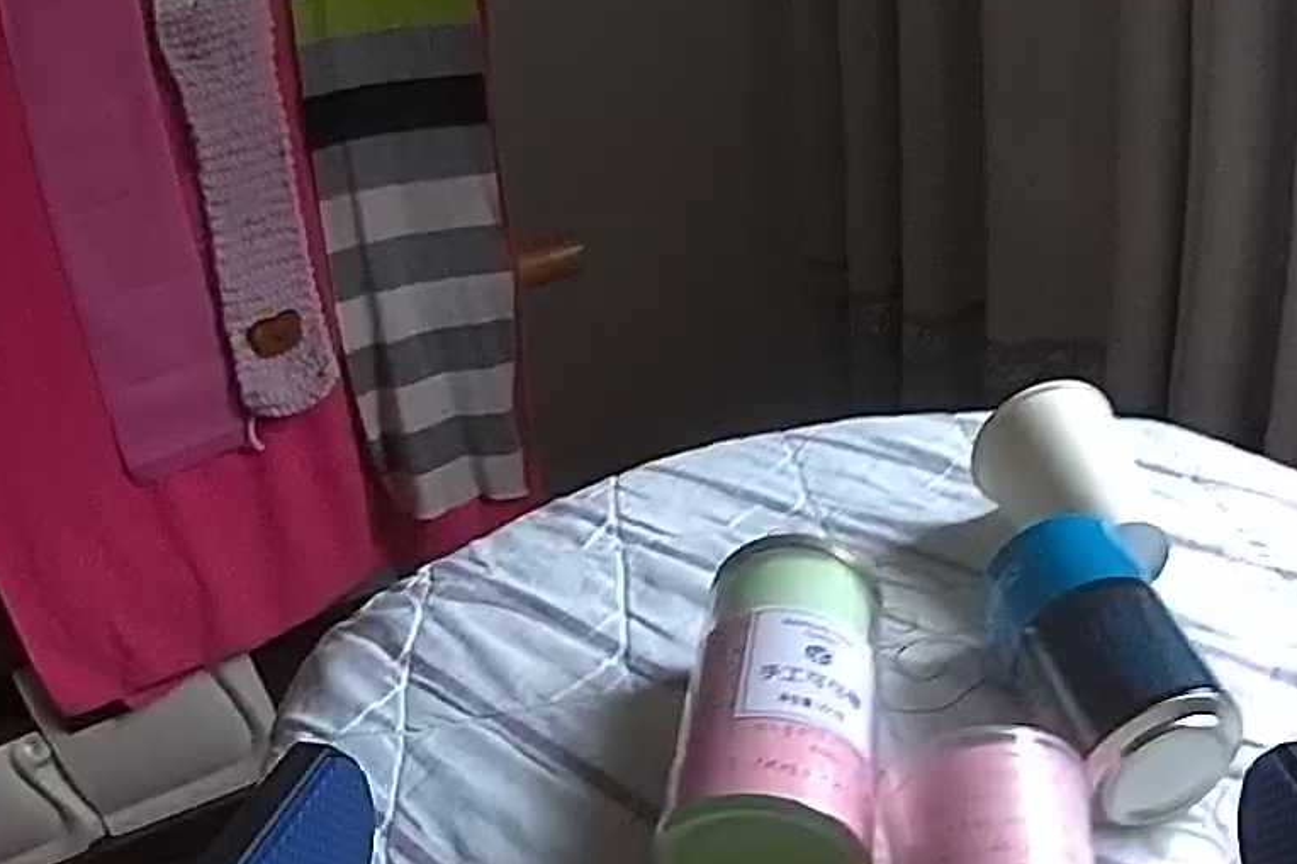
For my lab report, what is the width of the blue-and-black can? Approximately 57 mm.
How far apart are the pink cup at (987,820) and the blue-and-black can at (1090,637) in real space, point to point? Approximately 90 mm.
